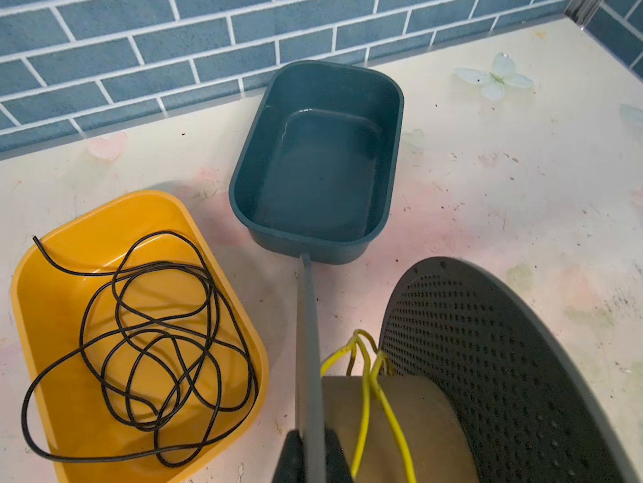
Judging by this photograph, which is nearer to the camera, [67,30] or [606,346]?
[606,346]

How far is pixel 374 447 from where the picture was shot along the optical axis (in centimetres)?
11.1

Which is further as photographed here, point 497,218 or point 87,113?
point 87,113

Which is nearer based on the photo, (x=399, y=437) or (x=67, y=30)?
(x=399, y=437)

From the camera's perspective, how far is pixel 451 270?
132 millimetres

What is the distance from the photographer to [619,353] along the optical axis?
1.069 ft

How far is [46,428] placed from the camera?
215mm

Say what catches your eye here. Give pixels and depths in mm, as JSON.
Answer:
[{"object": "grey perforated plastic spool", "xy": [502, 392], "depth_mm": 98}]

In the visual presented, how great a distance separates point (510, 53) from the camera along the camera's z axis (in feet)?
1.792

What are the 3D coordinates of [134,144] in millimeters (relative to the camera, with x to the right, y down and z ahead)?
(-260, -123, 428)

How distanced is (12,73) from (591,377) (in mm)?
724

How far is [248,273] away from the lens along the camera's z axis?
1.141 ft

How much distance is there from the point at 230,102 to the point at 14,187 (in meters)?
0.300

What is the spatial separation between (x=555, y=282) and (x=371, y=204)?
221mm

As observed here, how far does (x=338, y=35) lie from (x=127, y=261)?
42.9cm

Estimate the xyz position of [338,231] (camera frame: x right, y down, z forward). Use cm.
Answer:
(1.9, -0.9, 37.5)

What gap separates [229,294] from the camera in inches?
10.55

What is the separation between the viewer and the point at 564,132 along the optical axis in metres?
0.467
